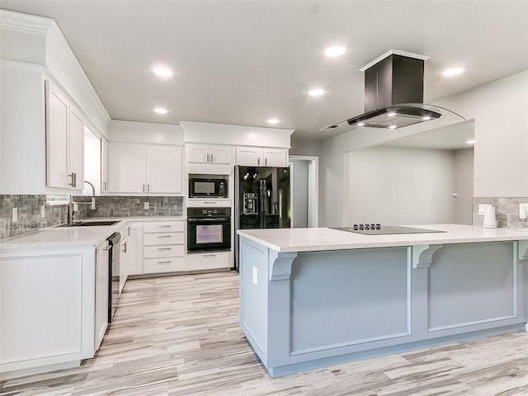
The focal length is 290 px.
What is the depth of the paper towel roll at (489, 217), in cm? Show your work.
Opposite edges: (490, 204), (490, 228)
Actual size ≈ 23.8 cm
Apparent size = 228 − 204 = 24 px
Distance = focal length × actual size ÷ apparent size = 290 × 23.8 ÷ 24 = 287.6 cm
